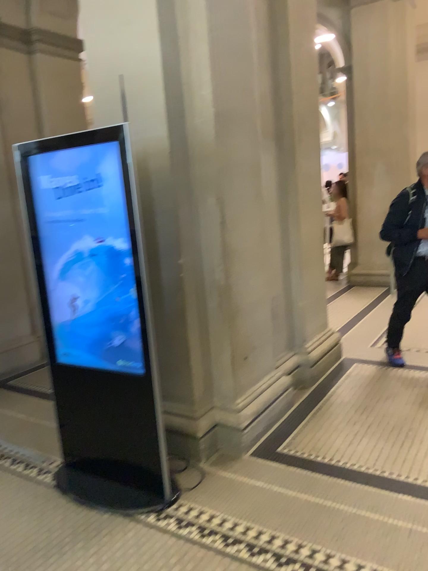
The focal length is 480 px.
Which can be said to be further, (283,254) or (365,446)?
(283,254)

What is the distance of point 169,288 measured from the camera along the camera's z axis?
2.69 metres

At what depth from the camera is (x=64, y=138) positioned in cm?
226

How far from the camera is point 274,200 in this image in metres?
3.31

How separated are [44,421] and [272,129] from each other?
2610mm

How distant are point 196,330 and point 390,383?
1.67m

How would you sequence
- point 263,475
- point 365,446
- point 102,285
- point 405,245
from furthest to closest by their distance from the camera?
1. point 405,245
2. point 365,446
3. point 263,475
4. point 102,285

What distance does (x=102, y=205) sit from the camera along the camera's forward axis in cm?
223

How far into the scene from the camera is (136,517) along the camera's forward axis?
7.44ft

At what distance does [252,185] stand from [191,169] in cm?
48

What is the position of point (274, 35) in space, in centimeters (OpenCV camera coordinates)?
(40, -168, 322)

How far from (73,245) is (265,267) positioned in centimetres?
129

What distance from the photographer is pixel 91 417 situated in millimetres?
2545

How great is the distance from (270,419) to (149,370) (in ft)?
3.63

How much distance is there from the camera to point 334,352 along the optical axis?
407 centimetres

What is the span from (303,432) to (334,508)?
2.37 feet

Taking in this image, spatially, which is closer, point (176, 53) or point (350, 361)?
point (176, 53)

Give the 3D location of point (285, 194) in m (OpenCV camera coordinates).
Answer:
(0.52, -0.66, 3.50)

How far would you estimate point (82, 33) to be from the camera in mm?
2666

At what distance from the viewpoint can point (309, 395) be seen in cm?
344

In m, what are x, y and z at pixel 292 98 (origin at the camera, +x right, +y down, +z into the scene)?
(0.56, -1.34, 3.44)

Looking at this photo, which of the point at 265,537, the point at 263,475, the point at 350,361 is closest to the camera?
the point at 265,537
